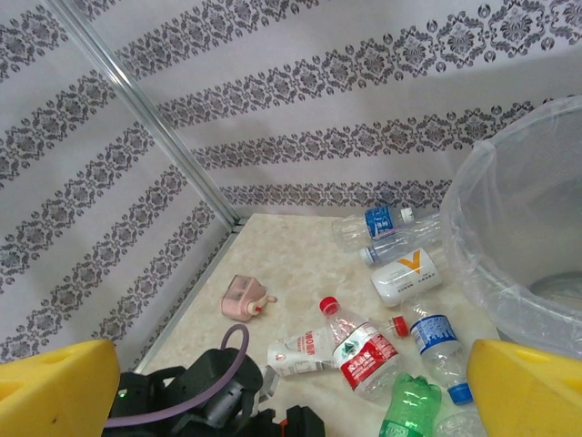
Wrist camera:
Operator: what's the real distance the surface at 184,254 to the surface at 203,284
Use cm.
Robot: 10.8 cm
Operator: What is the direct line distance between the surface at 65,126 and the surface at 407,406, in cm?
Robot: 80.5 cm
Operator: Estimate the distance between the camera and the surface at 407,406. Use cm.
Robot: 45.3 cm
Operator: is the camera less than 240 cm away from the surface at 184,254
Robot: yes
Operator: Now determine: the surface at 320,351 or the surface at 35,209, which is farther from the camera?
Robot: the surface at 35,209
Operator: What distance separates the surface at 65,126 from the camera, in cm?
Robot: 73.5 cm
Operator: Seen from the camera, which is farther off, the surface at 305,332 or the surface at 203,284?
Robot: the surface at 203,284
